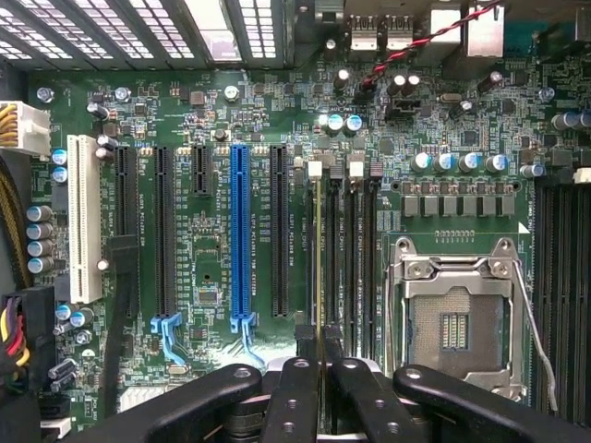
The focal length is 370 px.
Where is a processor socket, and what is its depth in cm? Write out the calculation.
Location: (454, 318)
Opposite edges: (386, 318), (523, 319)
Size in the image = sqrt((523 - 386)**2 + (319 - 318)**2) = 137 px
Real size ~ 7.6 cm
Distance = focal length * real size / size in the image = 370 * 7.6 / 137 = 20.5 cm
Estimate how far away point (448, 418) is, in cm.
9.1
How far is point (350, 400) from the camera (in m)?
0.090
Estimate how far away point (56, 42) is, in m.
0.164
